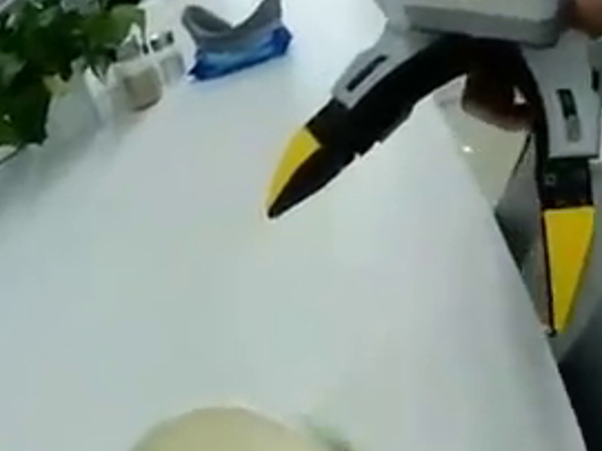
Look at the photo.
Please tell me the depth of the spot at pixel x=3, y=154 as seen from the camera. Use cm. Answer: 85.1 cm
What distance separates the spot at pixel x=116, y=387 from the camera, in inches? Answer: 13.2 in
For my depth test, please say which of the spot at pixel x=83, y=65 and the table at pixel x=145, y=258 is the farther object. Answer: The spot at pixel x=83, y=65
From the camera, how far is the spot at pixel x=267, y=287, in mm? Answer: 371 mm
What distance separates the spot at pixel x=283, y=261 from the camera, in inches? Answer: 15.4 in
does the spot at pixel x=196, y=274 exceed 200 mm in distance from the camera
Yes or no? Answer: Yes
